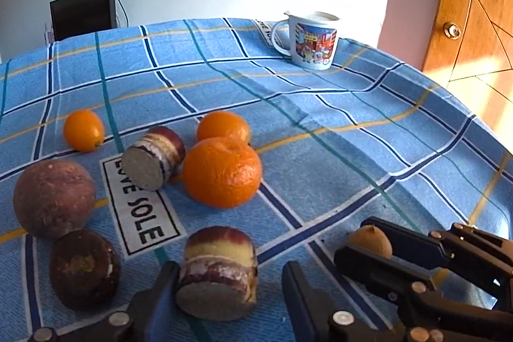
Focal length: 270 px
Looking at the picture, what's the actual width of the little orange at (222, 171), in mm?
44
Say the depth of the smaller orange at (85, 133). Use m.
0.185
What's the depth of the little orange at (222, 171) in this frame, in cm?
14.1
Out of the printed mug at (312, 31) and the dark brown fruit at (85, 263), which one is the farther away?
printed mug
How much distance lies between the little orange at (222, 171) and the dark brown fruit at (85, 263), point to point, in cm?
8.3
